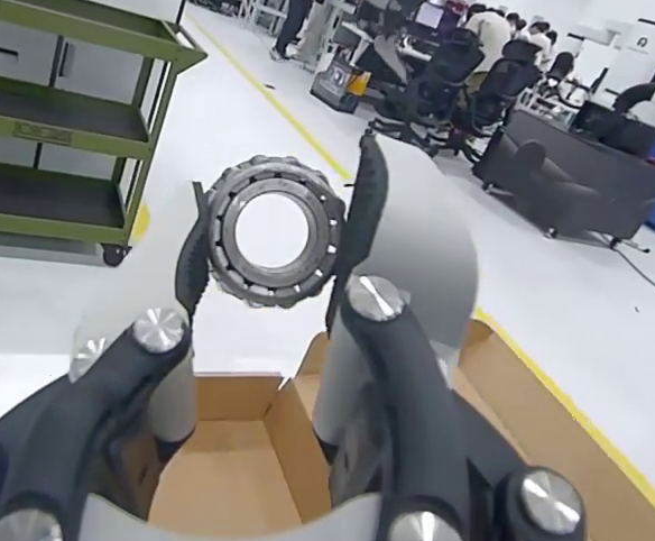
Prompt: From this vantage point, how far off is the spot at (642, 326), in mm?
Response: 3096 mm

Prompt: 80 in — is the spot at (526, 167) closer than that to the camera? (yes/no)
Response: no

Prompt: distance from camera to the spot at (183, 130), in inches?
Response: 112.4 in

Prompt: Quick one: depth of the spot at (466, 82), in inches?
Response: 170.4 in

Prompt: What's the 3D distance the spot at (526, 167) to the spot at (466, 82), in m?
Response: 0.975 m

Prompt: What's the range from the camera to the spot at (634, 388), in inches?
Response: 97.4 in

